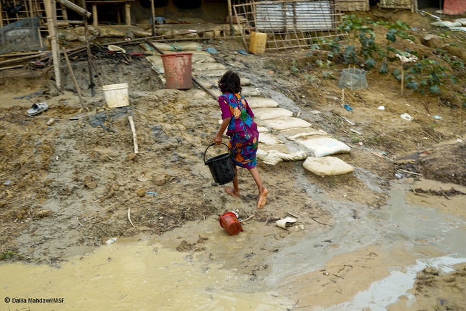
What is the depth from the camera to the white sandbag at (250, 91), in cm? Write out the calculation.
Edges: (241, 92), (260, 92)
Physical size across the line of sight ~ 29.8 cm
Apparent size = 260 - 241 = 19 px
Focal length ~ 450 px
Depth = focal length * physical size / apparent size = 450 * 29.8 / 19 = 705.8 cm
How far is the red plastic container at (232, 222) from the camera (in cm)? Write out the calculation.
Edges: (225, 212), (236, 235)
Physical size across the line of sight ~ 23.2 cm
Apparent size = sqrt((236 - 225)**2 + (235 - 212)**2) = 25 px
Depth = focal length * physical size / apparent size = 450 * 23.2 / 25 = 417.6 cm
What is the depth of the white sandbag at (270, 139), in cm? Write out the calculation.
Edges: (258, 139), (282, 141)
Physical size across the line of sight ~ 30.8 cm
Apparent size = sqrt((282 - 258)**2 + (141 - 139)**2) = 24 px
Depth = focal length * physical size / apparent size = 450 * 30.8 / 24 = 577.5 cm
